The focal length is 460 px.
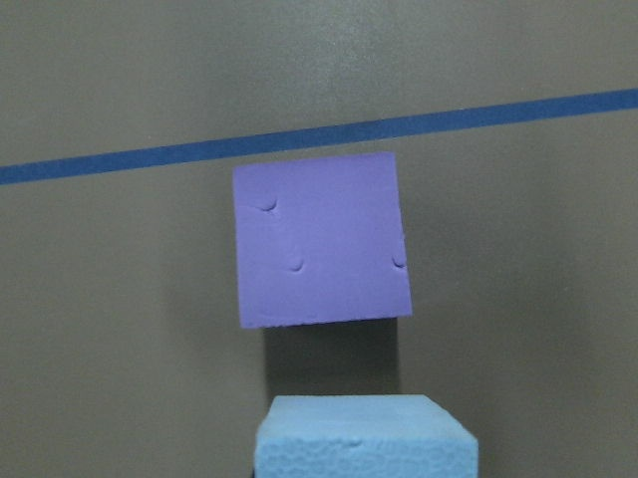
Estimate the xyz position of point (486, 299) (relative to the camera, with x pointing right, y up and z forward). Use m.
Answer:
(0.080, -0.029, 0.219)

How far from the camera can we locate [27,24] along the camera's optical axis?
25.5 cm

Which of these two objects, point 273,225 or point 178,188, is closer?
point 273,225

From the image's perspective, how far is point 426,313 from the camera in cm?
22.0

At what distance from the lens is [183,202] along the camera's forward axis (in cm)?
23.5

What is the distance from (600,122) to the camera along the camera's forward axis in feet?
0.743

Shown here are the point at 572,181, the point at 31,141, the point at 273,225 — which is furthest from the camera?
the point at 31,141

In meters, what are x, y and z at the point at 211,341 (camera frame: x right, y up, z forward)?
(-0.052, -0.051, 0.224)

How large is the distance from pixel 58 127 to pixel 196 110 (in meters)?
0.076

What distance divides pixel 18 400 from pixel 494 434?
0.230 m

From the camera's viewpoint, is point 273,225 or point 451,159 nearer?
point 273,225

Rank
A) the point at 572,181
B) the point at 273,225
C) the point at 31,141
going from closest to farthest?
the point at 273,225
the point at 572,181
the point at 31,141

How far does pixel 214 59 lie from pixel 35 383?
7.44 inches

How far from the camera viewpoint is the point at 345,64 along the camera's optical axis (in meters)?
0.240

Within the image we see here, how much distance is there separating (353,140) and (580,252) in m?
0.122

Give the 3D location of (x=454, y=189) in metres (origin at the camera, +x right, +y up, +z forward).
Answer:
(0.067, 0.024, 0.227)

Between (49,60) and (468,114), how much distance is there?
0.743 ft

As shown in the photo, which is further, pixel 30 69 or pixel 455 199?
pixel 30 69

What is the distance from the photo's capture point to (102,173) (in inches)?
9.45

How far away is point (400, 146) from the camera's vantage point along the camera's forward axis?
0.760 feet

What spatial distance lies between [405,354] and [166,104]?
177mm

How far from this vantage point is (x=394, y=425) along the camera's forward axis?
13.2 cm

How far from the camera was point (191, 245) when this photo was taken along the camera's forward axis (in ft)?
0.760
